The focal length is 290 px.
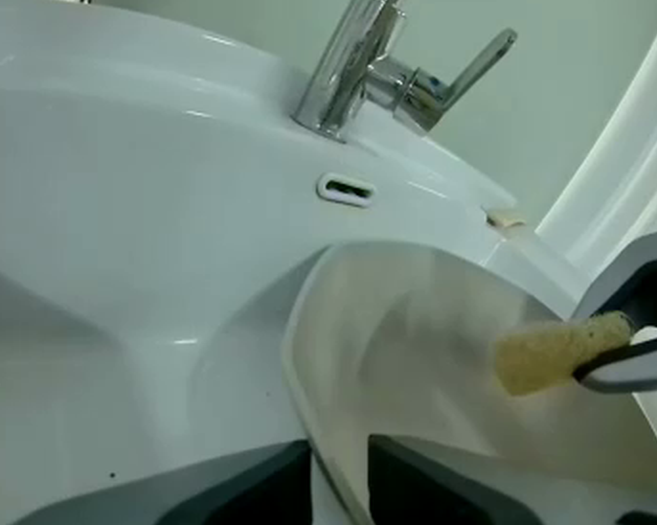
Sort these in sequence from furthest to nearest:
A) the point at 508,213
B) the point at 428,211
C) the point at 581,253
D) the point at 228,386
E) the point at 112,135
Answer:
the point at 581,253 > the point at 508,213 > the point at 428,211 > the point at 228,386 > the point at 112,135

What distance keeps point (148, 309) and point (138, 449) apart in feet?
0.255

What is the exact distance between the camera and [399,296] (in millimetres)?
266

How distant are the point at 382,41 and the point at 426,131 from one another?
2.87 inches

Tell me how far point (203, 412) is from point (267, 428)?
0.127ft

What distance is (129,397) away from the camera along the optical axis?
132 mm

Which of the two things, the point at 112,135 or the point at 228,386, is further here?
the point at 228,386

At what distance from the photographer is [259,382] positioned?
0.179m

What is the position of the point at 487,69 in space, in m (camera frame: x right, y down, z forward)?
(0.099, -0.126, 0.156)

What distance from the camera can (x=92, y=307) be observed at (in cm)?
13.3

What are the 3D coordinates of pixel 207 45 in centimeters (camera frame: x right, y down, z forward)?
(-8.8, -16.0, 18.2)

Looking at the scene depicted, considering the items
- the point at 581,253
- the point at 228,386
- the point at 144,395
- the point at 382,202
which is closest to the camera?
the point at 144,395

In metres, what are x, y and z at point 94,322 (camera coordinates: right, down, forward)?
(-0.131, 0.030, 0.135)

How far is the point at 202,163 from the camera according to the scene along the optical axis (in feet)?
0.469

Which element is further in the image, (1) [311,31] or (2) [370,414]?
(1) [311,31]

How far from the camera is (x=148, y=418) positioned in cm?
12.9

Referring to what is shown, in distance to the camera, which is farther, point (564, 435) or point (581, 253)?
point (581, 253)

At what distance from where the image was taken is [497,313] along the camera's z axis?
10.69 inches

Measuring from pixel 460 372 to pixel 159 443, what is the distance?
0.256 meters

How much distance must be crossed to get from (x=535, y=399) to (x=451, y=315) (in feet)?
0.386

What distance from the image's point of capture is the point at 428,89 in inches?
7.40

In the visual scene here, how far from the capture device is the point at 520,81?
54.3cm

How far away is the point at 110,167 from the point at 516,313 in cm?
34.9
